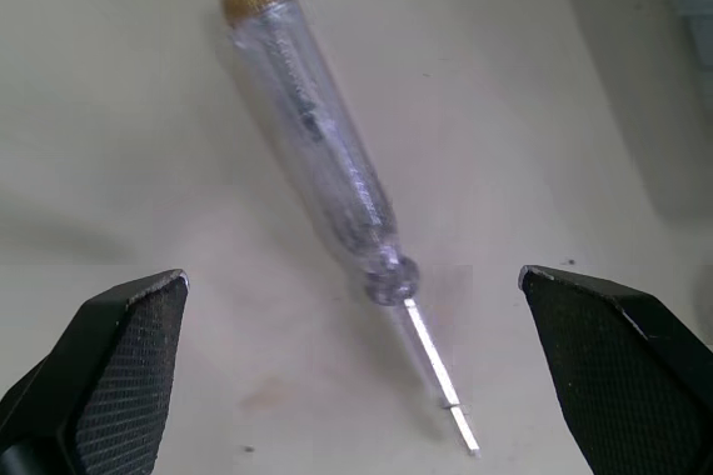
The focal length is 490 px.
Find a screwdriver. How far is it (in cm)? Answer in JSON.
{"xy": [325, 160], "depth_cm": 10.1}
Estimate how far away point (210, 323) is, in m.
0.114
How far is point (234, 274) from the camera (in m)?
0.110
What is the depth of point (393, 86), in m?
0.097
